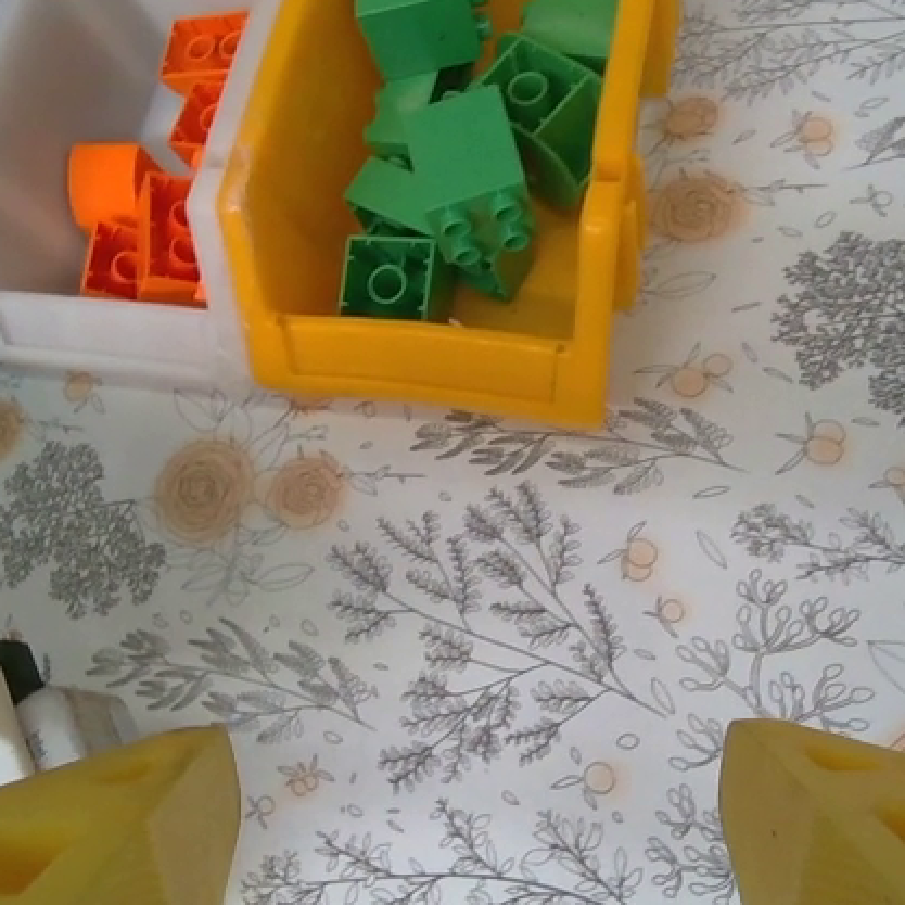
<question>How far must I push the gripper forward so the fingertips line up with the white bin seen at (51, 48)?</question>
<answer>Looks like 290mm.</answer>
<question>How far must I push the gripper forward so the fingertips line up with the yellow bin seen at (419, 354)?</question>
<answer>Looks like 183mm.</answer>
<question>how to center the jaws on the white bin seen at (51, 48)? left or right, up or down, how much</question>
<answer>161mm to the left and 72mm up.</answer>
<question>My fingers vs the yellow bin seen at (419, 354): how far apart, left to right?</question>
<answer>Approximately 15mm to the left.</answer>
